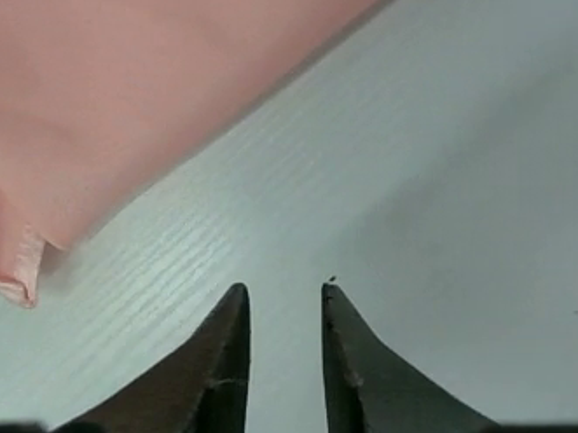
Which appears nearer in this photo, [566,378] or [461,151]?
[461,151]

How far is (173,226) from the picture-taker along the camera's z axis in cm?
21.9

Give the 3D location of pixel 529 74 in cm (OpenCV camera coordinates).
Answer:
(7.3, -4.3, 20.3)

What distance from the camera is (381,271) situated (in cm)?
22.4

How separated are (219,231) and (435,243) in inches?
2.74

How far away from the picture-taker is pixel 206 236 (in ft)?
0.722

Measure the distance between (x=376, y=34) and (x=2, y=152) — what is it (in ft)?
0.395

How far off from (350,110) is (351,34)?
2.3 centimetres

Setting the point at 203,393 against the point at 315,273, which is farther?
the point at 315,273

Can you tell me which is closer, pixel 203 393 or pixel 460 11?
pixel 203 393

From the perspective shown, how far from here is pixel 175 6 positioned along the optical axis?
196 millimetres

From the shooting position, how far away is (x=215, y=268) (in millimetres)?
223

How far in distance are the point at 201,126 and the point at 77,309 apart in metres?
0.076

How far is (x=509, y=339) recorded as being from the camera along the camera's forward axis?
0.231 meters

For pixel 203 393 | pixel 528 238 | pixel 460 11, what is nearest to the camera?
pixel 203 393

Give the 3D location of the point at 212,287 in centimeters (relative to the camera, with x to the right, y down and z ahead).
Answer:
(-2.5, 2.3, 22.5)

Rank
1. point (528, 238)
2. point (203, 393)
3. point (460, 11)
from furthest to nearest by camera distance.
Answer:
point (528, 238) > point (460, 11) > point (203, 393)

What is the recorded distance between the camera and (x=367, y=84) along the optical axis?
0.204m

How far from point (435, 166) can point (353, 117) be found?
3.0 cm

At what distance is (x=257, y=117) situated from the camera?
0.682ft

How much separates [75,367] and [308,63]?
12.9 cm

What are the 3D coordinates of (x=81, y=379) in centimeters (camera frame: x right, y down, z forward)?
(-7.1, 5.6, 23.6)

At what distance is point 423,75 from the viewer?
0.204 meters
